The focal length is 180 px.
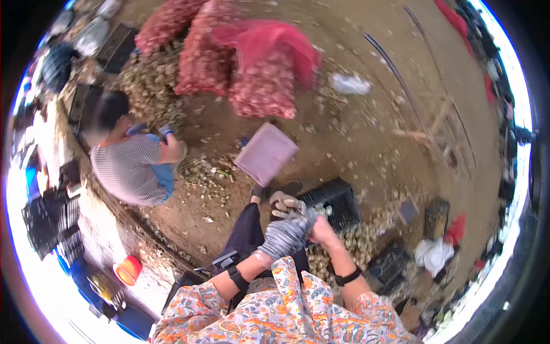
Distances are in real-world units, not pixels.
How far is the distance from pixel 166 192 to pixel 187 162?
0.288 m

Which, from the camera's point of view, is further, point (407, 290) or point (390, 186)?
point (407, 290)

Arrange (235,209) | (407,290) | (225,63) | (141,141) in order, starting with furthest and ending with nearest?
(407,290)
(235,209)
(225,63)
(141,141)

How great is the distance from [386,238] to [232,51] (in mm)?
2019

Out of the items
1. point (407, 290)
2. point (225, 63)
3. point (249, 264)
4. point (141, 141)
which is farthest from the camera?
point (407, 290)

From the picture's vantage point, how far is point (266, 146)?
95.2cm

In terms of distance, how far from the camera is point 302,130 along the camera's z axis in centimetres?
115.8

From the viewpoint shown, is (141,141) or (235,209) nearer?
(141,141)

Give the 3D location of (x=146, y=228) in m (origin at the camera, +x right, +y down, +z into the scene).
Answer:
(-1.128, 0.479, 1.203)

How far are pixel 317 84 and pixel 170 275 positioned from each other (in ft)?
6.821

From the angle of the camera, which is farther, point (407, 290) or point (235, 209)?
point (407, 290)

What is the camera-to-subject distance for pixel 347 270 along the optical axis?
353 mm

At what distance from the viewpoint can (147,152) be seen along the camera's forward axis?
25.99 inches

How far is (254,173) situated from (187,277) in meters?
1.197

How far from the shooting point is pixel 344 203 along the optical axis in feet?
3.839

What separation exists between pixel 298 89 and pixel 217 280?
1.122m

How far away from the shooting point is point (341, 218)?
1.245 meters

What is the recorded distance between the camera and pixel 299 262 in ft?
1.701

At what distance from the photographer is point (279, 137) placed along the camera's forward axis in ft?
3.173

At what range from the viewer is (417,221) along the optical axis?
1.448 metres

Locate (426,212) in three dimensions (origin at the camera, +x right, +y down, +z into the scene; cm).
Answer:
(171.2, 42.9, 138.9)

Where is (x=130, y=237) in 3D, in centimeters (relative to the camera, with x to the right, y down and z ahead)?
(-136.0, 59.4, 117.0)

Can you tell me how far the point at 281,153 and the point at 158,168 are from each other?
704mm
